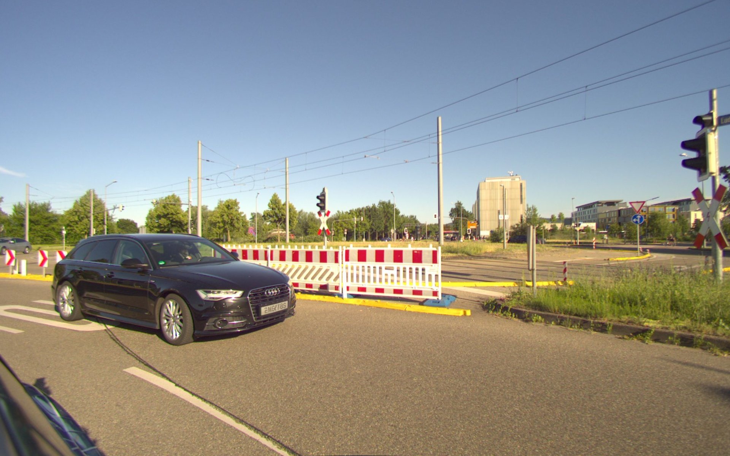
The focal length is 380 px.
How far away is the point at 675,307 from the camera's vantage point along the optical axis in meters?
5.16

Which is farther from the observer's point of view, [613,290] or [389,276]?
[389,276]

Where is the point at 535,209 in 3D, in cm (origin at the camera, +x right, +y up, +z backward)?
(3381, 311, -7284)

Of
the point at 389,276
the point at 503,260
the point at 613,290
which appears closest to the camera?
the point at 613,290

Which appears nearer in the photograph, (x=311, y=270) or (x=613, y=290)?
(x=613, y=290)

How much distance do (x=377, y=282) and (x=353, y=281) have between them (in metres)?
0.62

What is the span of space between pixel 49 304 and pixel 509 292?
8815 millimetres

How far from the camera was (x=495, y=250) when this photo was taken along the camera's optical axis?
21.8 meters

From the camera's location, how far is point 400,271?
1221 centimetres

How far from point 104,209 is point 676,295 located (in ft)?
259

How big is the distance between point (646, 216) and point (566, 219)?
46870 millimetres

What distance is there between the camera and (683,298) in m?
5.29

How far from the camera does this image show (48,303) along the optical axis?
6.67 m

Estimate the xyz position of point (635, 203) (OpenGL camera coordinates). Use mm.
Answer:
(16579, 1378, -22776)

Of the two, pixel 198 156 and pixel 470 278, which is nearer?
pixel 470 278

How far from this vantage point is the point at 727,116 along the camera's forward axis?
7.33 meters

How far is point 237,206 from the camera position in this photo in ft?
250

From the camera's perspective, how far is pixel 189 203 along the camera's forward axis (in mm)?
48154

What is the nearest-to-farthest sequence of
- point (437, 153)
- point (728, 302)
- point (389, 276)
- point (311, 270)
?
1. point (728, 302)
2. point (389, 276)
3. point (311, 270)
4. point (437, 153)

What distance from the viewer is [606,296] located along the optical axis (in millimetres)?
5880

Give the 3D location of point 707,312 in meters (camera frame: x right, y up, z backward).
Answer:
(4.52, -1.09, -4.93)

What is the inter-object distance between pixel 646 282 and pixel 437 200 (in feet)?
60.2

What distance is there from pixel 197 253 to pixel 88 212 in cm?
7512
